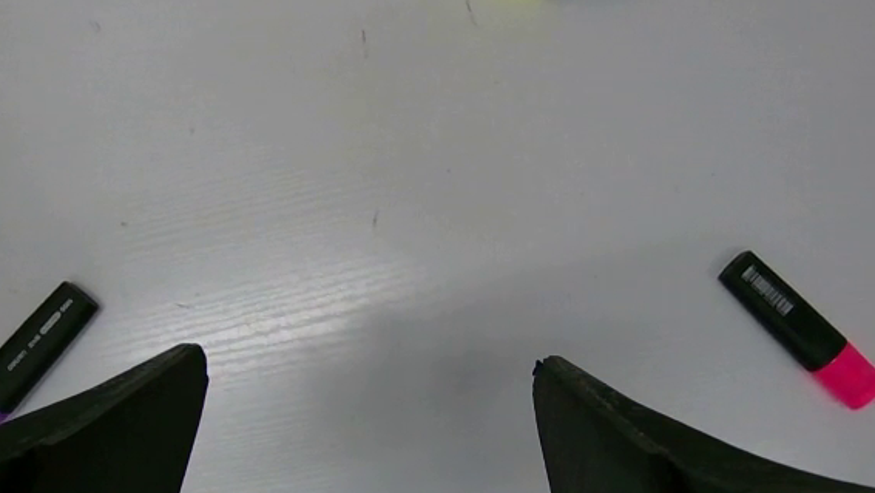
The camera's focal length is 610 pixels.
For alignment with the purple marker located at [13, 360], the direction of travel is left.
Looking down the gripper's axis, the fingertips are behind the purple marker located at [13, 360] by 4 inches.
